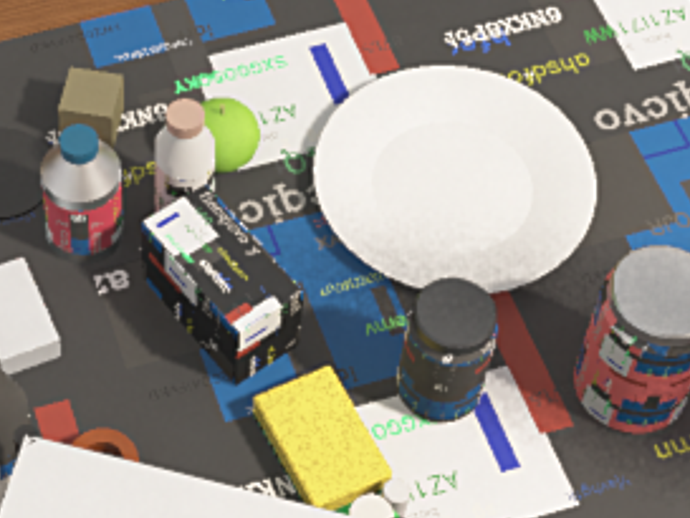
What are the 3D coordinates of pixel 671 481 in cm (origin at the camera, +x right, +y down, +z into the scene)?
(24.3, 16.6, 151.2)

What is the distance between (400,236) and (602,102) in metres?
0.23

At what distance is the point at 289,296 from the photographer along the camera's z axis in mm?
1477

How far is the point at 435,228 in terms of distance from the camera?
63.59 inches

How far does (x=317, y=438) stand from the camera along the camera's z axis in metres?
1.48

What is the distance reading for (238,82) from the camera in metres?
1.69

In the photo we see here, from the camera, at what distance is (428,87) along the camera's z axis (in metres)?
1.68

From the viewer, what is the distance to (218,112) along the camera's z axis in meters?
1.59

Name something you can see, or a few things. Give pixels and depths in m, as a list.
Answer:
- sponge (322,440): 1.475 m
- box (6,312): 1.514 m
- jar (648,337): 1.417 m

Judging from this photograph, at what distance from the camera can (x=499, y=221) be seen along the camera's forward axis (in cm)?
162.4

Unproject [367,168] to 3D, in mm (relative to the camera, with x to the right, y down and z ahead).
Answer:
(19, -77, 1641)

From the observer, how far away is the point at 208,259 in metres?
1.49
